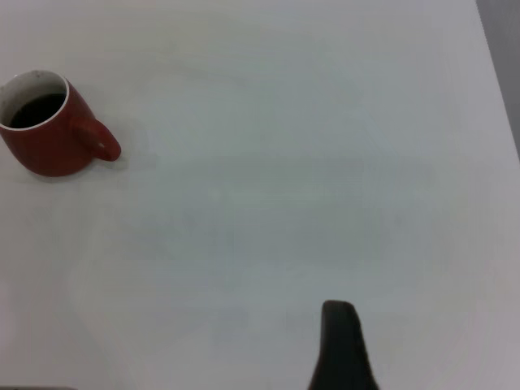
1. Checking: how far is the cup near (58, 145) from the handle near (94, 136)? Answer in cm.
3.9 cm.
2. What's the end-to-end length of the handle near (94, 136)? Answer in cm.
6.2 cm.
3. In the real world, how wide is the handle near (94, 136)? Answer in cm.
3.0 cm.
